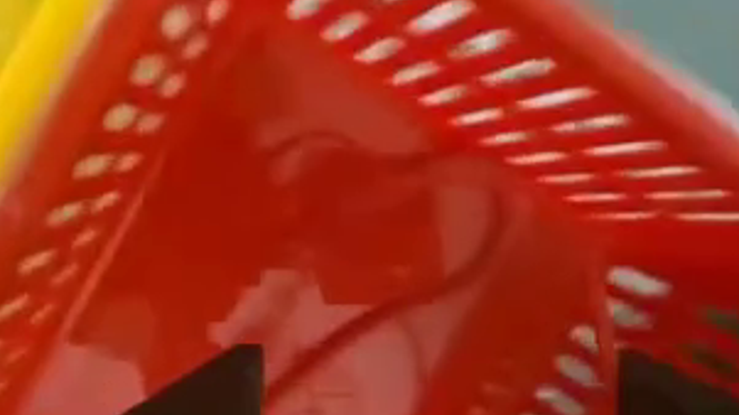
Operator: Determine whether pixel x=516, y=379 is positioned farther from the camera than pixel x=6, y=330. Return a boolean.
Robot: true
Operator: Distance from pixel x=394, y=170 to pixel x=531, y=263 (cm)?
Robot: 3.5 centimeters
Operator: depth from camera for pixel x=394, y=170
Give it in cm.
Robot: 15.4 centimeters
